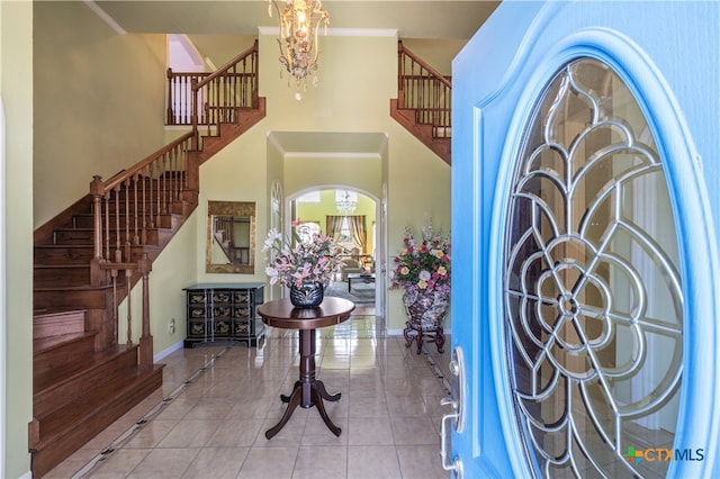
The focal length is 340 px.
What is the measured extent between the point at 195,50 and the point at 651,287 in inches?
345

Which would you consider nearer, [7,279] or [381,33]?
[7,279]

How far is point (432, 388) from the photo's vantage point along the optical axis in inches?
127

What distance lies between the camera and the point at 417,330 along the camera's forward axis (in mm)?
4254

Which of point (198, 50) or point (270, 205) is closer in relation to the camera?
point (270, 205)

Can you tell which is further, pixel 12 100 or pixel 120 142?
pixel 120 142

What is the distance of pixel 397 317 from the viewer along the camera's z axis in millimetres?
4992

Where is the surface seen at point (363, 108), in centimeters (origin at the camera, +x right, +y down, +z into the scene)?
(6, -191, 495)

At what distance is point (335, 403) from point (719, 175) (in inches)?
120

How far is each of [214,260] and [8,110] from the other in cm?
322

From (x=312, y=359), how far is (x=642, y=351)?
2.44 metres

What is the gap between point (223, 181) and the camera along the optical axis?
488 cm

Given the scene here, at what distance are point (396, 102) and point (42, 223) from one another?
4680mm

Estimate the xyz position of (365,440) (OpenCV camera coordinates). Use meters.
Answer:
(0.04, 1.41, 2.39)

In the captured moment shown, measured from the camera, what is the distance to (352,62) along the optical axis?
492cm

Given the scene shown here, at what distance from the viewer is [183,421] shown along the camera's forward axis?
2.66 metres

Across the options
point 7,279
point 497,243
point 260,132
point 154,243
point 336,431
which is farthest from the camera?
point 260,132

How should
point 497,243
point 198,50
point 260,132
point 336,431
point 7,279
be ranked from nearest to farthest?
point 497,243
point 7,279
point 336,431
point 260,132
point 198,50

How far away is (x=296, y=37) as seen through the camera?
3.12 metres

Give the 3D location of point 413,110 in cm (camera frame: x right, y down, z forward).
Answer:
(78, -188, 496)

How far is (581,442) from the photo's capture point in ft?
2.07

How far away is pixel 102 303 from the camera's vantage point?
3.02 metres

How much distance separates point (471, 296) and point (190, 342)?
4.40m
